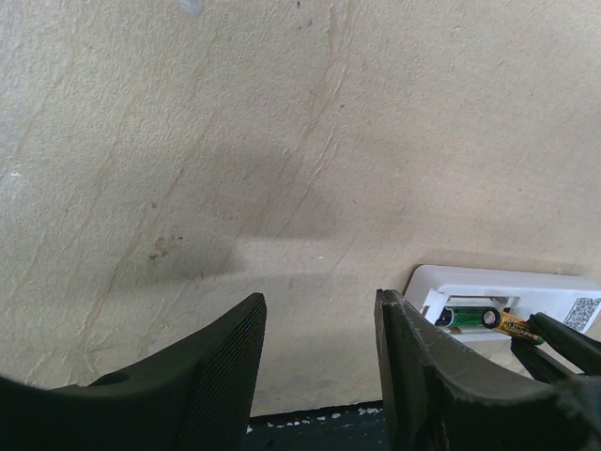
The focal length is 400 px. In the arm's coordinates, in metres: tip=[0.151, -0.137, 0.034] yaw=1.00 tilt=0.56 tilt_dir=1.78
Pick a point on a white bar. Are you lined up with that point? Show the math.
White bar: at (544, 287)
Spot straight below the gripper: (301, 259)
Error right in the image ≈ 0.135 m
Error up in the image ≈ -0.039 m
Image right, in the arm's axes = (cos(yaw), sin(yaw)) = (cos(1.00), sin(1.00)) = (0.540, 0.841)
Image up, in the arm's axes = (-sin(yaw), cos(yaw)) = (-0.841, 0.540)
Move = error right × image right + error up × image up = 0.135 × (0.540, 0.841) + (-0.039) × (-0.841, 0.540) = (0.106, 0.092) m
Target = tip + move = (0.151, -0.137) + (0.106, 0.092) = (0.257, -0.045) m
Length of the move = √(0.106² + 0.092²) = 0.140 m
Lined up (within 0.02 m)? 0.140 ≥ 0.02, so no
